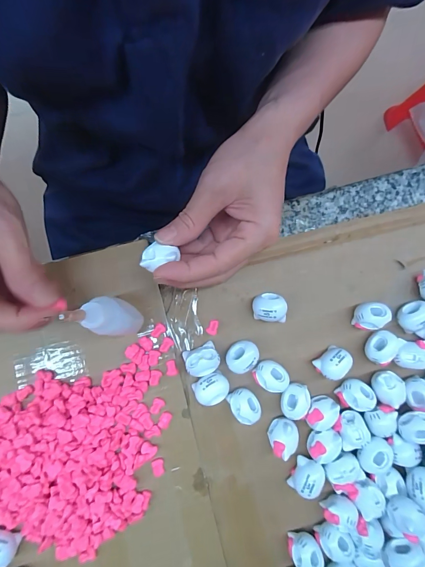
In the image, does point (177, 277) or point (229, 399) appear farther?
point (229, 399)

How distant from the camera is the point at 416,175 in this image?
10.74 inches

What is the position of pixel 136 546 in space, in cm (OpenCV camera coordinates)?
(-5.7, 19.6, 22.9)

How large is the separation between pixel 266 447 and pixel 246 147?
0.723 feet

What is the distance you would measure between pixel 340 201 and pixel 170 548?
1.013 ft

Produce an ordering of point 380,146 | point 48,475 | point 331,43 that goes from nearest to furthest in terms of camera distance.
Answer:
point 48,475
point 331,43
point 380,146

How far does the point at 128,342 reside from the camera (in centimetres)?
23.9

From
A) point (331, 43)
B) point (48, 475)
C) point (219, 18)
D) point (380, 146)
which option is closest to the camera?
point (219, 18)

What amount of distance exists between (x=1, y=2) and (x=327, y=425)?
1.070 feet

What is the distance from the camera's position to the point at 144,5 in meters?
0.161

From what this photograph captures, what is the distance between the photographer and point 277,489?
235 mm

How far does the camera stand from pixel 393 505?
0.209 metres

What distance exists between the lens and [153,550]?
0.228 metres

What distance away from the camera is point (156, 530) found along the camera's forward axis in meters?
0.229

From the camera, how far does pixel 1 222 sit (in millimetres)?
182

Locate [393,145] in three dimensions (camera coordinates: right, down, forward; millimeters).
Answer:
(611, -467, 1036)

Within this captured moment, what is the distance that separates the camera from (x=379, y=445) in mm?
225

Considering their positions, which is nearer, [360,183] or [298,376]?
[298,376]

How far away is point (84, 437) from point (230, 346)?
4.84 inches

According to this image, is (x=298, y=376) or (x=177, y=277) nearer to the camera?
(x=177, y=277)

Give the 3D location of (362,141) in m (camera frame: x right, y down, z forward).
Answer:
(0.545, -0.515, 1.115)

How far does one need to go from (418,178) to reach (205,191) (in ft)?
0.677

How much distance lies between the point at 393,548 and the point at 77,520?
222mm
